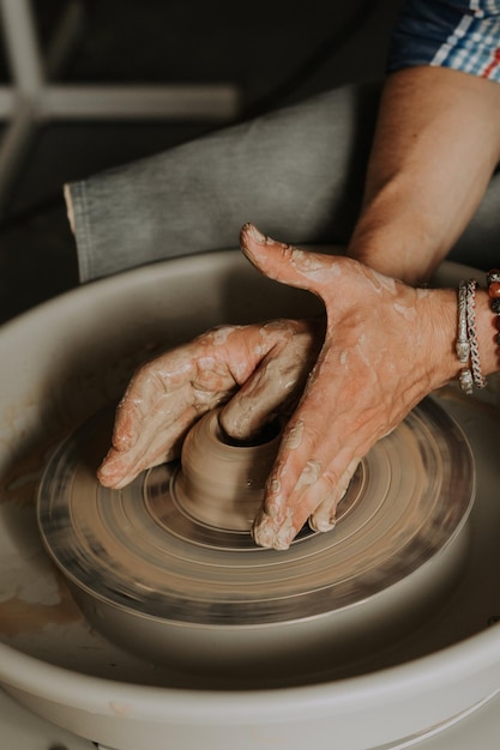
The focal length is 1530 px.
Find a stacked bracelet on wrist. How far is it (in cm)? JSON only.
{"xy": [469, 337], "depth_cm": 97.8}
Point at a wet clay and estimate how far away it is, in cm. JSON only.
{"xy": [222, 476], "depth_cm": 93.2}
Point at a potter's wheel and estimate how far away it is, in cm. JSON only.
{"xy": [254, 586], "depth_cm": 90.0}
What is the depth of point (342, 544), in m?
0.92
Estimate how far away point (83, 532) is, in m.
0.94
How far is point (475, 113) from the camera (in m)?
1.11
